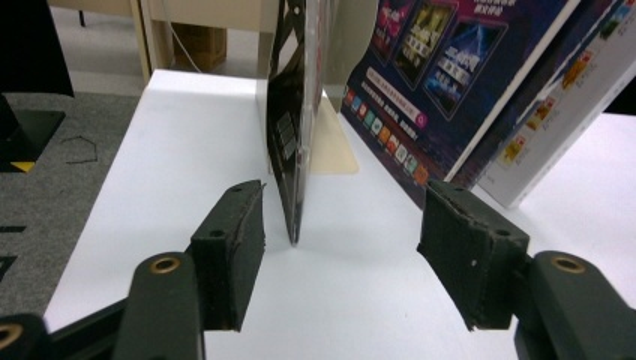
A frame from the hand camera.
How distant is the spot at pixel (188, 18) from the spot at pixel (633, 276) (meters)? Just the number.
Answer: 1.580
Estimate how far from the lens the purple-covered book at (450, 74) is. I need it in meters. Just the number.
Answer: 0.244
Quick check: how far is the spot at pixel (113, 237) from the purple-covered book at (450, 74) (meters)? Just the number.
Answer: 0.260
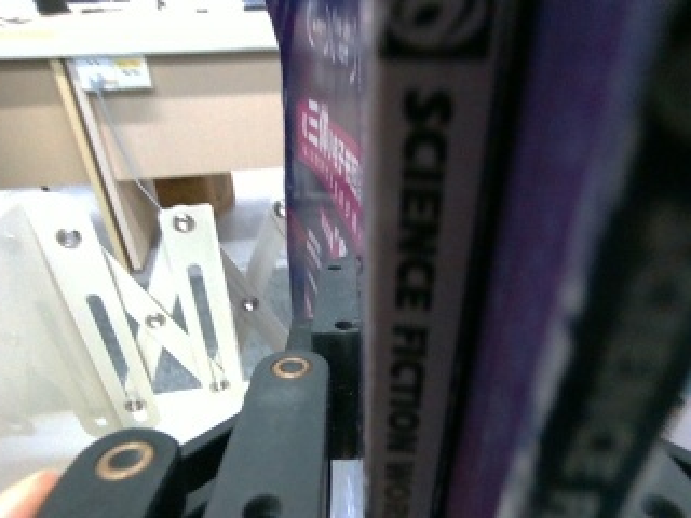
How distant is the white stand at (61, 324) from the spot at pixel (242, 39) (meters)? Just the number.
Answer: 1.186
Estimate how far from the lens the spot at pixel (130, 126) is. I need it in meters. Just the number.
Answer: 1.323
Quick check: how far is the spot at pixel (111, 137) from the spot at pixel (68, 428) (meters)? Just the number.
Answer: 1.295
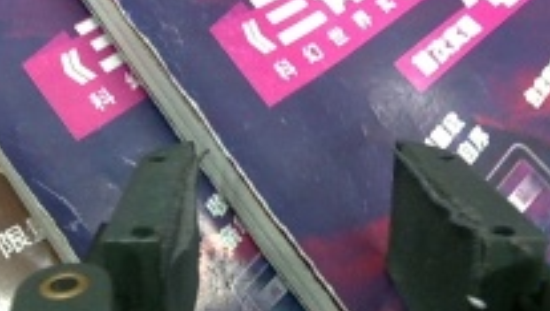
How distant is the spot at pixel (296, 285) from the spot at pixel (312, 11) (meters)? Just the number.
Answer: 0.069
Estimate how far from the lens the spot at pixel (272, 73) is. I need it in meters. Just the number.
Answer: 0.128
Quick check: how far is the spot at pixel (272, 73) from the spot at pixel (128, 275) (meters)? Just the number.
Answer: 0.071
